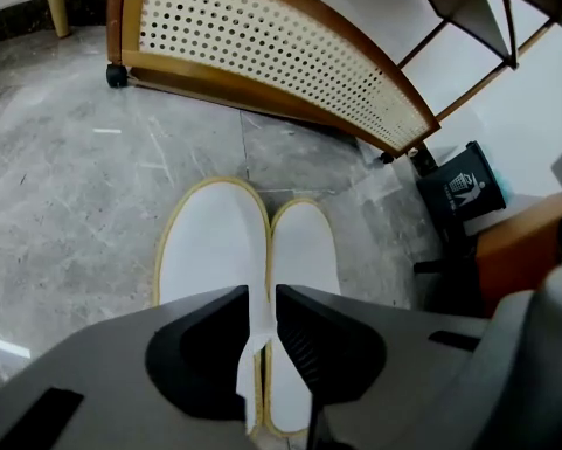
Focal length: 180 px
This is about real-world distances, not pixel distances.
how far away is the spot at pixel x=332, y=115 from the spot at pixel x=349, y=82 6.8 cm
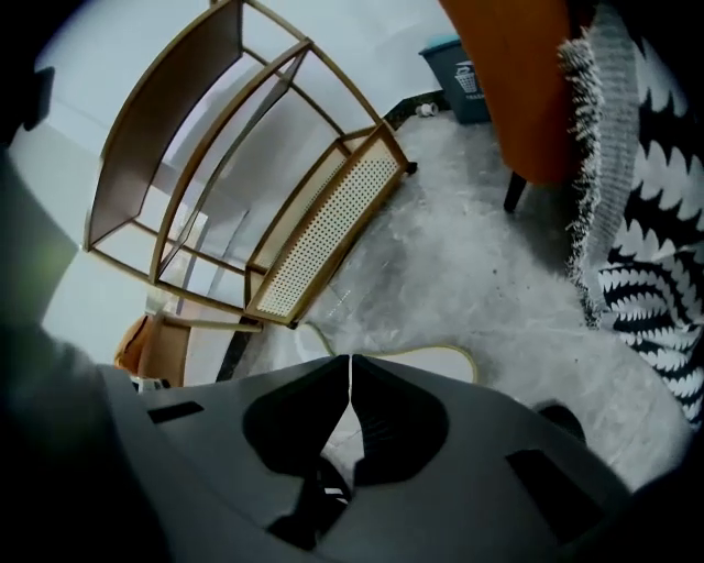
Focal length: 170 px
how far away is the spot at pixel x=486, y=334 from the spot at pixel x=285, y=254 46.1 cm
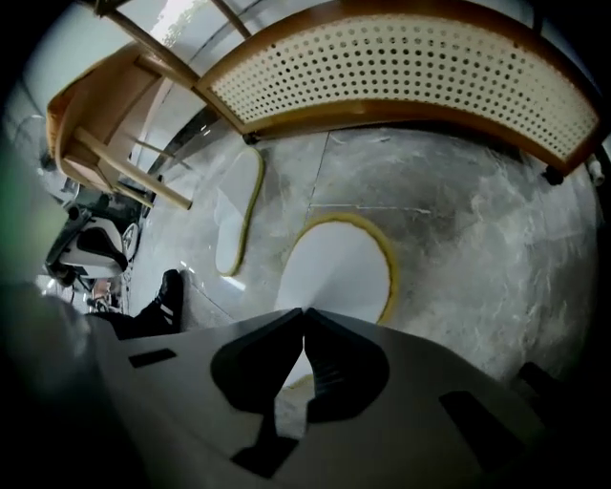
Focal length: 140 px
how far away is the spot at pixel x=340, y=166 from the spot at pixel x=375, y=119 9.4 cm
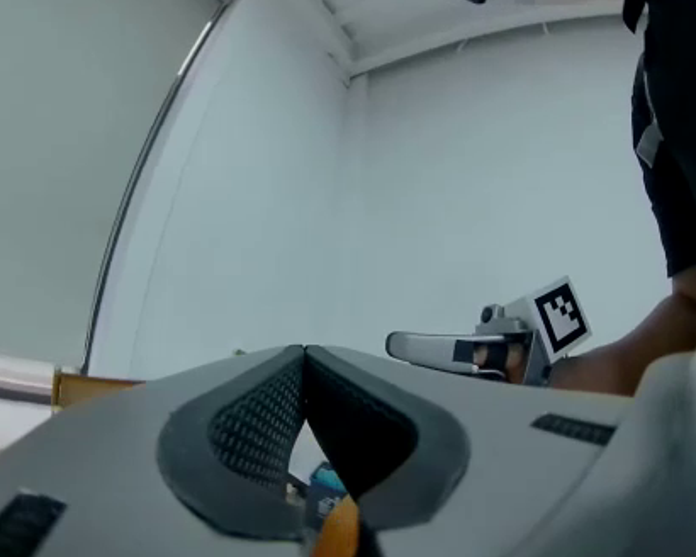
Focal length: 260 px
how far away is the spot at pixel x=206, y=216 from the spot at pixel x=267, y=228 31.4 cm
